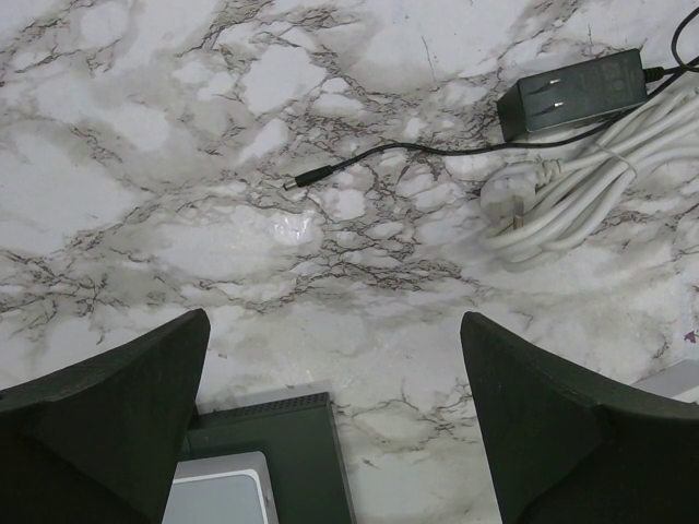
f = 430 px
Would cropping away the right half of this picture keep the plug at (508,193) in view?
no
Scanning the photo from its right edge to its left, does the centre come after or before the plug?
after
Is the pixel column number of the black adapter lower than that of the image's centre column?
no
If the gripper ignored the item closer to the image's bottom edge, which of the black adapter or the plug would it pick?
the black adapter
